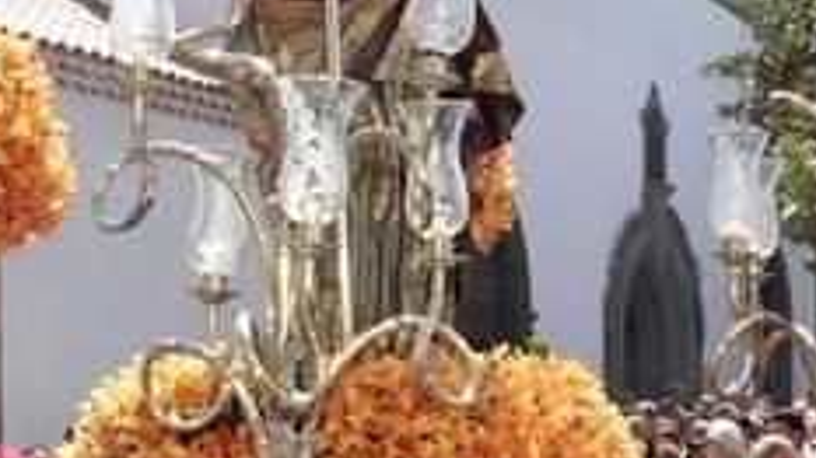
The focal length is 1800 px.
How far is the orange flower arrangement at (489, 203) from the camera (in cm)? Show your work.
Opposite edges: (494, 147), (490, 250)
Physical size ≈ 30.0 cm
Apparent size = sqrt((494 - 490)^2 + (250 - 147)^2) = 103 px
Depth = focal length * physical size / apparent size = 1800 * 30.0 / 103 = 524.3 cm
